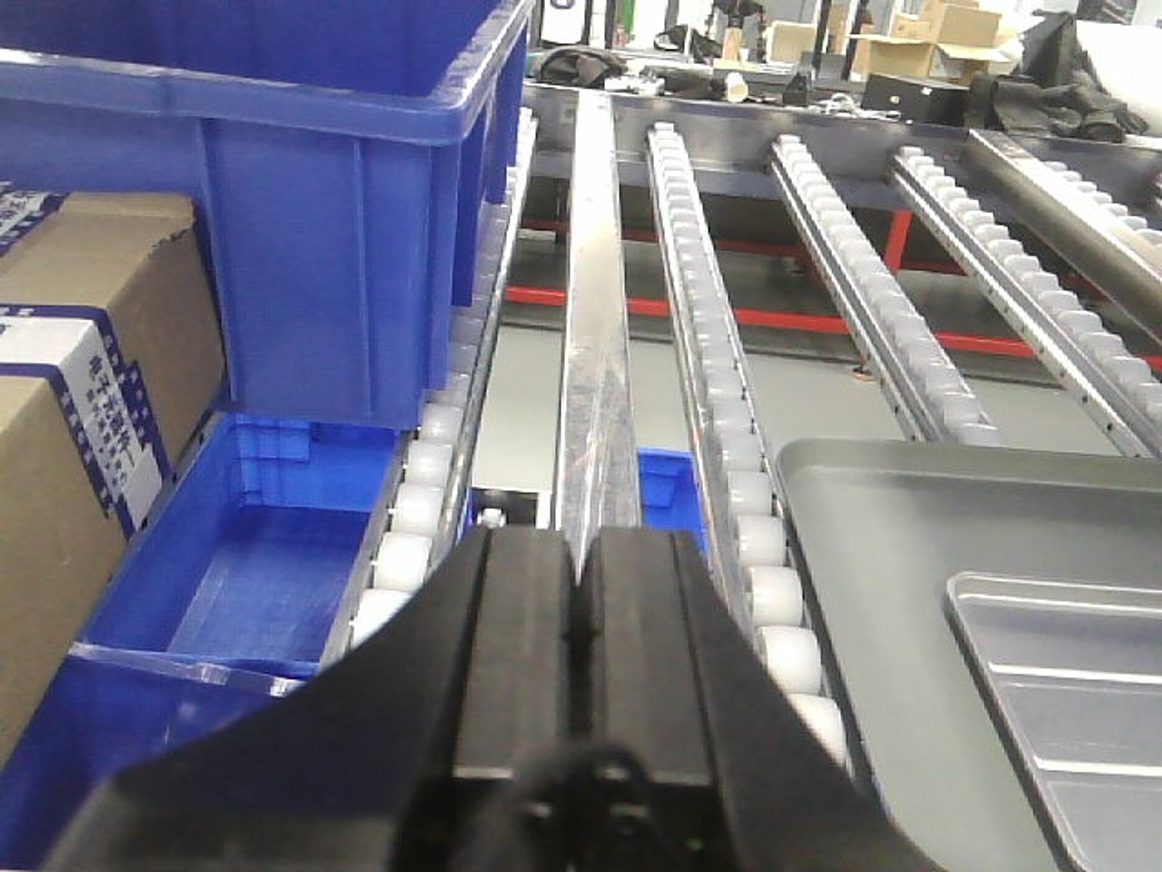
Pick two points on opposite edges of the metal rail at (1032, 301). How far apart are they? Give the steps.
Real size ≈ 5.6 cm
Edges: (1009, 322), (1056, 280)
Size in the image = √((1056 − 1009)² + (322 − 280)²) = 63 px
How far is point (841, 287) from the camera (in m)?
0.770
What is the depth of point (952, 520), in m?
0.444
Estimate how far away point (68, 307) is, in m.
0.303
